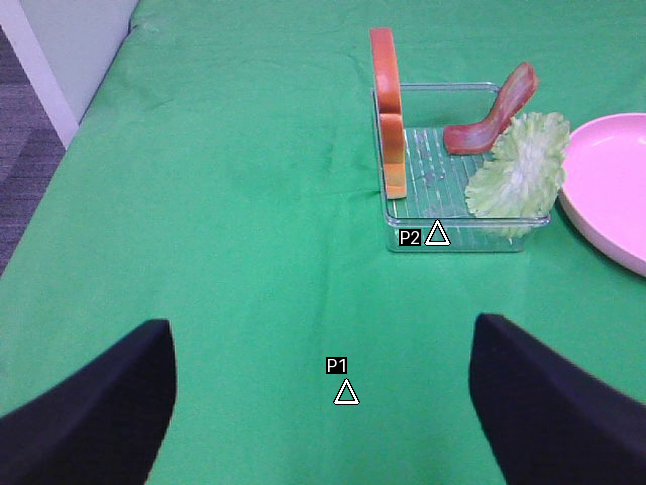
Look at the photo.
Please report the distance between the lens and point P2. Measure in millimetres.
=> 426
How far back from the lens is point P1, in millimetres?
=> 364
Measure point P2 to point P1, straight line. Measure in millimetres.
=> 153
